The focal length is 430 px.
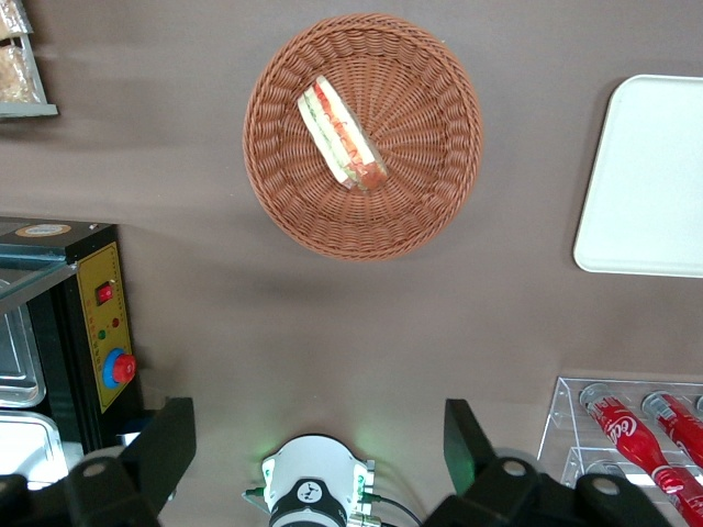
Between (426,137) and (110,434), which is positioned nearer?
(426,137)

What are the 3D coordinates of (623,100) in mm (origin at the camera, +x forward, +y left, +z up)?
(548, -348, 219)

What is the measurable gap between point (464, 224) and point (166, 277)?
45.2cm

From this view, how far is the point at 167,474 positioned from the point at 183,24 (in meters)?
0.569

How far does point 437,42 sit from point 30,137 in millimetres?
553

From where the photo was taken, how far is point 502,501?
0.092 metres

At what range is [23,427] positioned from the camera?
0.566 meters

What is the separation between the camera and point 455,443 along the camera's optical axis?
13.0cm

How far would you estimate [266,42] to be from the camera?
536mm

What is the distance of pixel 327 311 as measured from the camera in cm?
66.3

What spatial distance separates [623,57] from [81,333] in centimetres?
77.4

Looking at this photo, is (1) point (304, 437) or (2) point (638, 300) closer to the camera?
(2) point (638, 300)

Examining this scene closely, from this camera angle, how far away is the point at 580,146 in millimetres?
571

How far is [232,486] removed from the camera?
79.3cm

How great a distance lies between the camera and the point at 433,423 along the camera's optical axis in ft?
2.406

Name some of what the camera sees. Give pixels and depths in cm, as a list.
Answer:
- basket [434,165]: 56.9 cm
- tray [648,177]: 58.2 cm
- sandwich [343,134]: 47.0 cm

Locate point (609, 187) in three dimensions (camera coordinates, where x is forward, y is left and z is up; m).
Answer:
(0.586, -0.353, 0.114)

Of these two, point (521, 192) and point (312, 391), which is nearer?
point (521, 192)
